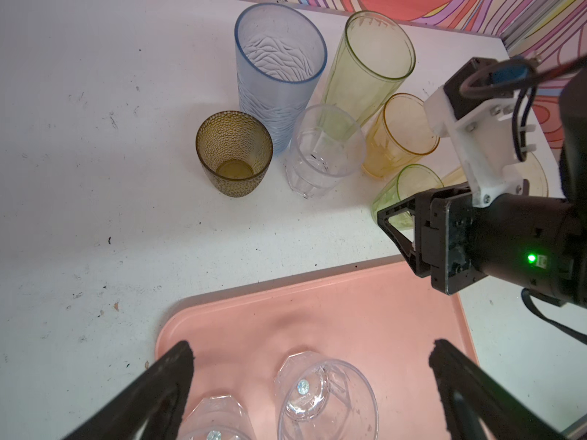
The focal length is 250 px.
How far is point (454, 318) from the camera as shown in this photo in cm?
33.8

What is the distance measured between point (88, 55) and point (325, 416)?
0.49 metres

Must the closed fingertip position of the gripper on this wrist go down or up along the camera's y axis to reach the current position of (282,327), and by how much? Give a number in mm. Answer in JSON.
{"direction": "down", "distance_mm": 66}

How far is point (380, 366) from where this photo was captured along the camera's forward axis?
0.985ft

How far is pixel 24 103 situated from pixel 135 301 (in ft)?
0.79

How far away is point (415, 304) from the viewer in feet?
1.08

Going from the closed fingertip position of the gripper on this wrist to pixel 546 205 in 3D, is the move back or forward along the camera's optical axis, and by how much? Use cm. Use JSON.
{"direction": "forward", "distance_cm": 3.9}

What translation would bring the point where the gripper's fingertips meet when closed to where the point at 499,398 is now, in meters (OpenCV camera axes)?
(0.045, -0.007, -0.036)

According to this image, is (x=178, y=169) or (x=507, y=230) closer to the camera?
(x=507, y=230)

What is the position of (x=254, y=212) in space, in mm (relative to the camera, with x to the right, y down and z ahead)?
(-48, -9, 318)

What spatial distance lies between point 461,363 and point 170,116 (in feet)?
1.20

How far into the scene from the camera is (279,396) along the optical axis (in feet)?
0.88

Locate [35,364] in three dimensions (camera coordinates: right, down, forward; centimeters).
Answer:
(-22.9, 12.0, 24.1)

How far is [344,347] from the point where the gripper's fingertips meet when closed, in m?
0.23

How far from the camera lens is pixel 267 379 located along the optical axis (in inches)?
10.70

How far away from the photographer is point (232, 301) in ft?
0.92

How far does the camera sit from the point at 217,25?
0.38 m

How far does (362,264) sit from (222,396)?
0.694ft

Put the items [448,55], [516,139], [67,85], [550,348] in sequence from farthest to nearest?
[448,55] → [550,348] → [67,85] → [516,139]

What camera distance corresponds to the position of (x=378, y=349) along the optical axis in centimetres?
30.5

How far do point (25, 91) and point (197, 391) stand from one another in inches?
14.10

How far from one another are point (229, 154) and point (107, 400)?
259 millimetres

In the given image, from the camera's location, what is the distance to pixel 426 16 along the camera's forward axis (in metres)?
0.51

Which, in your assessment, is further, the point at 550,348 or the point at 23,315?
the point at 550,348

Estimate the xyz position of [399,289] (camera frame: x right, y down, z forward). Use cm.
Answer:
(14.7, 8.9, 33.1)

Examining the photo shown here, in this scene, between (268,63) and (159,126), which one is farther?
(159,126)

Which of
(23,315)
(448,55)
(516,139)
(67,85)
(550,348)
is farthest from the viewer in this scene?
(448,55)
